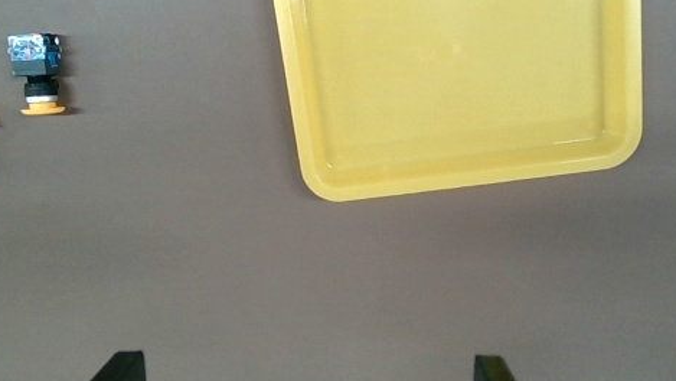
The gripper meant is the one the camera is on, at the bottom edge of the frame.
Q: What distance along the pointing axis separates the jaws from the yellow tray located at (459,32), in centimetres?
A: 39.6 cm
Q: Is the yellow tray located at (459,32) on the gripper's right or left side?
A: right
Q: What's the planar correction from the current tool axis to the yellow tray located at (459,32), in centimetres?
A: right by 11.8 cm, then up by 14.2 cm
